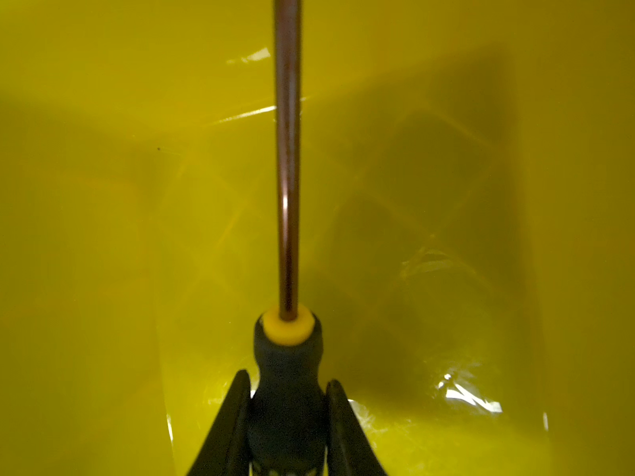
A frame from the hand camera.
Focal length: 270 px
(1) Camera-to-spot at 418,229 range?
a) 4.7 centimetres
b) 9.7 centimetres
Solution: b
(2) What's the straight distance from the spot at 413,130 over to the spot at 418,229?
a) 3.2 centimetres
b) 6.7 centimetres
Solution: a
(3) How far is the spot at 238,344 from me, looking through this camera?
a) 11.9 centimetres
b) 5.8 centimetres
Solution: a
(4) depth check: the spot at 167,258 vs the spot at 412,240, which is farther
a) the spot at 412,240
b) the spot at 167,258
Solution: b
